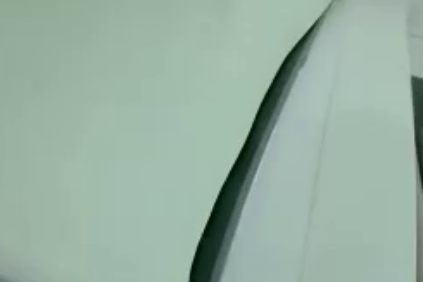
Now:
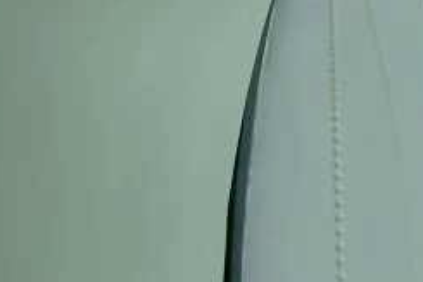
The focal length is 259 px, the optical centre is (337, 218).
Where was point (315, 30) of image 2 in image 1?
[302, 162]
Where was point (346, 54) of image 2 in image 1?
[326, 191]
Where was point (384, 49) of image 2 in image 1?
[362, 190]
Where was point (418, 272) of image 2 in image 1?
out of view
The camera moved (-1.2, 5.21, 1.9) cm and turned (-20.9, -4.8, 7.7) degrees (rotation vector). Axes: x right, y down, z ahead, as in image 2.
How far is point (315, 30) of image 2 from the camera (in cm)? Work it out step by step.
Same point in image 1: (302, 162)
Lens distortion: too large to triangulate
Depth by eye ~ 32.4 cm
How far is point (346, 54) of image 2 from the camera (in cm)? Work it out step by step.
Same point in image 1: (326, 191)
Lens distortion: too large to triangulate
Depth by eye ~ 32.0 cm
